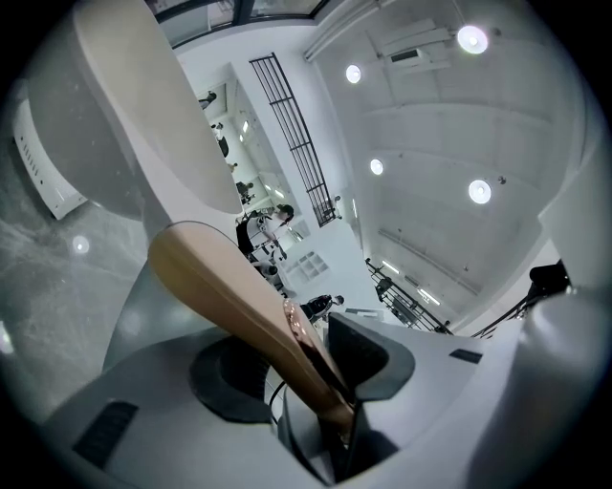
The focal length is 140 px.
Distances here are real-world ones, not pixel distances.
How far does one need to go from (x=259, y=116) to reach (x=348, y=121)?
9.296 ft

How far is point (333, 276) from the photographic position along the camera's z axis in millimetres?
3620

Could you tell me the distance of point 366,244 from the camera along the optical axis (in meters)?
6.64

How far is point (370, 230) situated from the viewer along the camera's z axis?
6295mm

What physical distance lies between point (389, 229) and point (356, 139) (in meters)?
3.87

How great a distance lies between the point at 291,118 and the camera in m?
3.48

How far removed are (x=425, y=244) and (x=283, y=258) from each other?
205.92 inches

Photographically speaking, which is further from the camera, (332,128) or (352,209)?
(352,209)

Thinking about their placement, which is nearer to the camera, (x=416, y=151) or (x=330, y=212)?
(x=416, y=151)

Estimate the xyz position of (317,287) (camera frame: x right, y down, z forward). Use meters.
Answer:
(0.336, 1.076, 3.468)

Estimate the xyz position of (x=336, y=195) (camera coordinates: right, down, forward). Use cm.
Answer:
(119.7, -182.4, 521.3)

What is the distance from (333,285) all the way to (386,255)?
4800 millimetres

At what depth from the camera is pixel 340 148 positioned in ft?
14.62

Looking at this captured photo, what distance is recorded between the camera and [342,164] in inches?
187.95

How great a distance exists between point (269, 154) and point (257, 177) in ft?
6.75

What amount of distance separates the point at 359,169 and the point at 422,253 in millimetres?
4148

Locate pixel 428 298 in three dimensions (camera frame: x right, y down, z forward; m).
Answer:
(5.784, 2.559, 5.247)

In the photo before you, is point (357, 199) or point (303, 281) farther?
point (357, 199)

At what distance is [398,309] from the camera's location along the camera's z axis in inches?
159.52

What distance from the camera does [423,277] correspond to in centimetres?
529.3

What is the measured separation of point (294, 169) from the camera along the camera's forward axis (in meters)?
4.25
